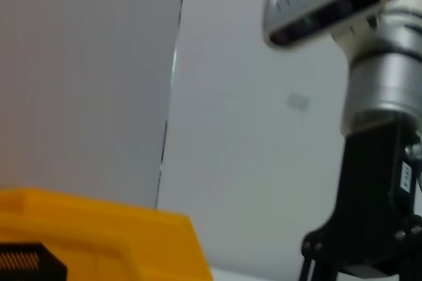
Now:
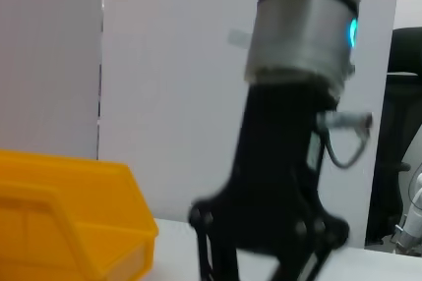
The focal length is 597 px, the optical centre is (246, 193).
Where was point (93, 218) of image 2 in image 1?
[153, 264]
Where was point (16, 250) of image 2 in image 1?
out of view
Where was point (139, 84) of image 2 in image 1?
[200, 139]
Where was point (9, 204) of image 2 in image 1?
[83, 247]
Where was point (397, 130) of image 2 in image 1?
out of view
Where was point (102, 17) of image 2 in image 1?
[172, 76]
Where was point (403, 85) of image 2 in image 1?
out of view
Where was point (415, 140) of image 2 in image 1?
out of view
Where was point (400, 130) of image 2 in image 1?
out of view
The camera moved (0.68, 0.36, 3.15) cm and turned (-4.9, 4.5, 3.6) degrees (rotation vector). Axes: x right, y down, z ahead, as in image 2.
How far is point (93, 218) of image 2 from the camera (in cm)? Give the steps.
Same point in image 1: (153, 264)
Lens distortion: small
Corrected for the turn = (153, 264) rotated by (4.9, -4.5, -3.6) degrees = (108, 221)
Parallax in x = 108 - 93 = 15 px
Pixels from centre = 108 - 246 = -138 px
Depth = (focal length * move right - pixels from centre * move ahead) / parallax = (597 * 0.68 - (-138) * 3.15) / 15 = (405.96 - (-434.7)) / 15 = 840.66 / 15 = 56.0 cm
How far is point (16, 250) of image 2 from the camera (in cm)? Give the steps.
Same point in image 1: out of view, so can't triangulate
Depth: about 44.5 cm
